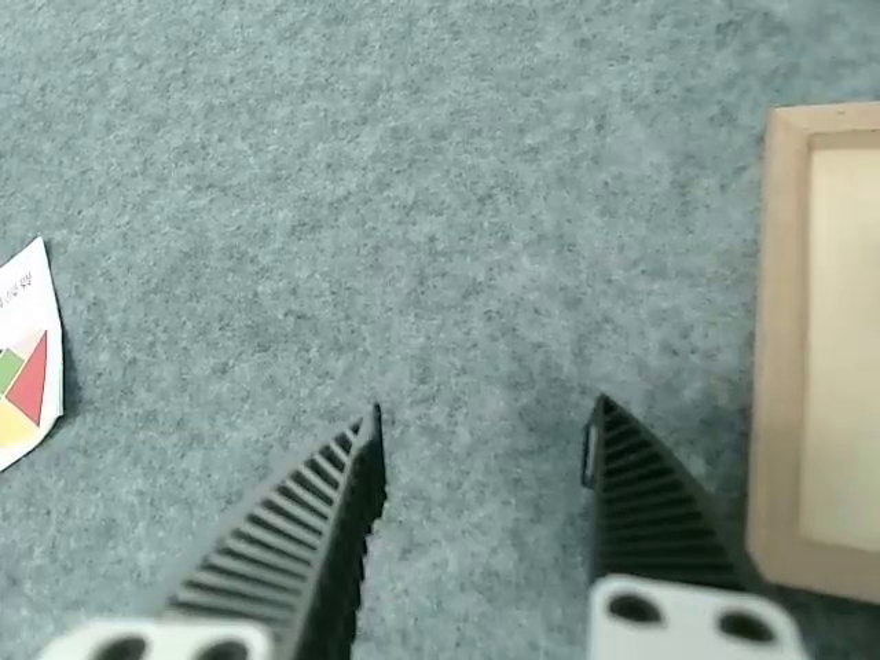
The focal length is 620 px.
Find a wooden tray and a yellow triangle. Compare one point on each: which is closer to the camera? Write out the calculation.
Wooden tray: at (814, 480), depth ≈ 14.2 cm
Yellow triangle: at (22, 432), depth ≈ 24.0 cm
Comparison: 14.2 < 24.0
Closer to the camera: wooden tray
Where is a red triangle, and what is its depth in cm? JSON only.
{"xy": [25, 392], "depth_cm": 24.8}
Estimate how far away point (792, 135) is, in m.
0.171
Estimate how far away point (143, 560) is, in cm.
20.3
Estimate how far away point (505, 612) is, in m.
0.157
